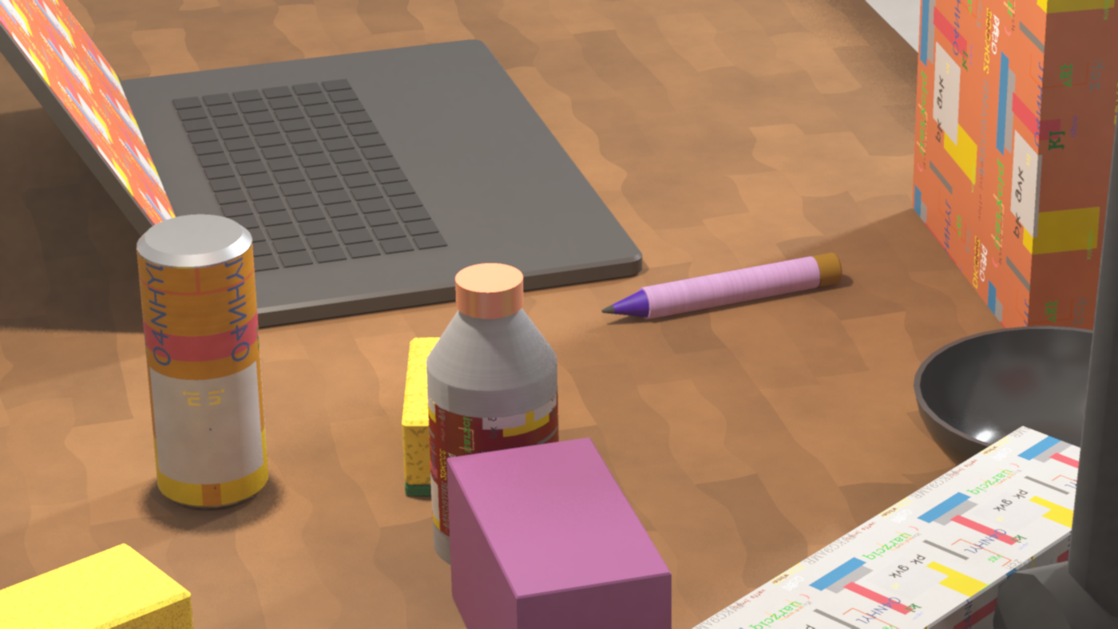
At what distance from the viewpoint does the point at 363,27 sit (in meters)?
1.969

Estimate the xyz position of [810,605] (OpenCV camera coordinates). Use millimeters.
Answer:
(86, 99, 997)

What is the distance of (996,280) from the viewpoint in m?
1.551

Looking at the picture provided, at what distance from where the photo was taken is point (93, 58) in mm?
1772

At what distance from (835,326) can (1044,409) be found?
149 millimetres

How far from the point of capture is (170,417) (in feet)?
4.480

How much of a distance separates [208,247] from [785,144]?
53.8 cm

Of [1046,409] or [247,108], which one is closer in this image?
[1046,409]

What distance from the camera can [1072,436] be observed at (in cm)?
143.1

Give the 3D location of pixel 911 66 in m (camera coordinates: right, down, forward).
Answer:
(0.228, -0.160, 1.888)

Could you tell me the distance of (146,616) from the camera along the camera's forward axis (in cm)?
123.9

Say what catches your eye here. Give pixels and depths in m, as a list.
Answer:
- marker (730, 287): 1.568 m
- can (203, 361): 1.348 m

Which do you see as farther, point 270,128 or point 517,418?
point 270,128

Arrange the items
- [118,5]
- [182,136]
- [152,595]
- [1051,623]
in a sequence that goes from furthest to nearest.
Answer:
1. [118,5]
2. [182,136]
3. [152,595]
4. [1051,623]

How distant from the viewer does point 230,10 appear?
6.571 ft

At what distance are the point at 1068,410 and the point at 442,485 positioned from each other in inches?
12.90

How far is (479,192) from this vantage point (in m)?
1.689

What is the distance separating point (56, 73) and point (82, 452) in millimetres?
219
